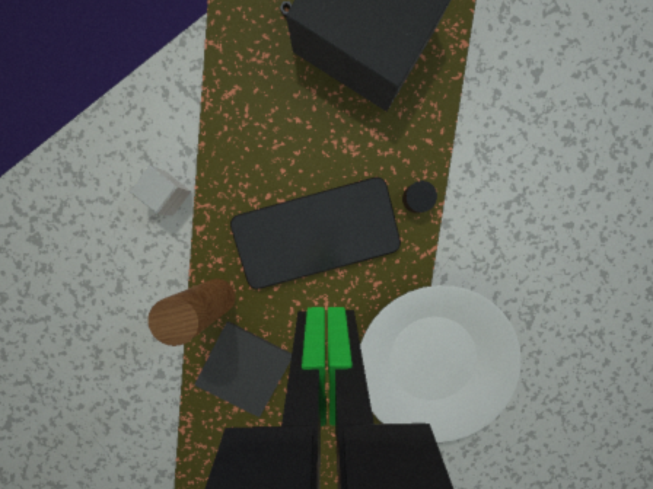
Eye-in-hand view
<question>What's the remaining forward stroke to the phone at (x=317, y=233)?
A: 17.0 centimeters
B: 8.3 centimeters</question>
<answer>A</answer>
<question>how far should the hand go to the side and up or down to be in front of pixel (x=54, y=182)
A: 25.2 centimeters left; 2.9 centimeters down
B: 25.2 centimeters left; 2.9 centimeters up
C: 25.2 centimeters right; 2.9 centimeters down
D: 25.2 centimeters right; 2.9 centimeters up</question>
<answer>B</answer>
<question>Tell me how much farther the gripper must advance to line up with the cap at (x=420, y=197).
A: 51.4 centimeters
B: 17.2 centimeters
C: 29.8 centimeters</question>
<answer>B</answer>
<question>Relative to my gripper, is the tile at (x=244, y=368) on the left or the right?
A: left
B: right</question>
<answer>A</answer>
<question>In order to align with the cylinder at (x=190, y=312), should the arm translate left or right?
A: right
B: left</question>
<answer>B</answer>
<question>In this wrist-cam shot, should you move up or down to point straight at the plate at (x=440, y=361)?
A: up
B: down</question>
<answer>B</answer>
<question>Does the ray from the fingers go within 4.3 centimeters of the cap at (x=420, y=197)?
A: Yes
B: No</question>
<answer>B</answer>
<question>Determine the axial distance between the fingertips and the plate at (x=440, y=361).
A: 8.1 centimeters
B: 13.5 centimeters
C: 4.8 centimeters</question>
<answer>B</answer>
